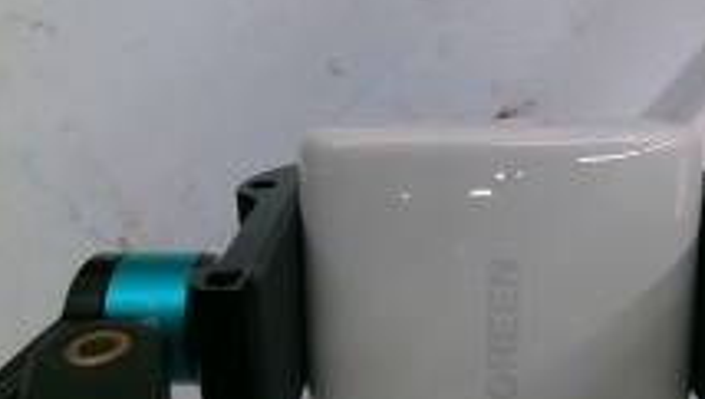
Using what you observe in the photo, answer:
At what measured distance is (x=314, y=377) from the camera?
0.09 meters

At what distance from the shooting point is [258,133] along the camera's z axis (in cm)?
23.3

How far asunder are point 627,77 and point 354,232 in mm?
171

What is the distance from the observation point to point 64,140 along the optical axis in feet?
0.78

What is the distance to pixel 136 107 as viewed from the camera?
23.7cm

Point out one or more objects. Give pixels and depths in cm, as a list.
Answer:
- white charger (499, 324): 8.7 cm

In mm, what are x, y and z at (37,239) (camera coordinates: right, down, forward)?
(-97, 12, 233)

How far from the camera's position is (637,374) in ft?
0.28

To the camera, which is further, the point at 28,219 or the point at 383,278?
the point at 28,219

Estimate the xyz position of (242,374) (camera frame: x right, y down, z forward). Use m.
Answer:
(-0.011, 0.018, 0.077)

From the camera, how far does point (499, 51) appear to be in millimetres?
231

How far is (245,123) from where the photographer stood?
233 mm

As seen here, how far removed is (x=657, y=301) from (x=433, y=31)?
0.16m

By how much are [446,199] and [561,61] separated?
0.16 meters

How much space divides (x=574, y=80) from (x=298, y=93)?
0.09m

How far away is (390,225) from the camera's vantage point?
0.09 metres

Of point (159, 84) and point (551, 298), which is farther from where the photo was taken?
point (159, 84)
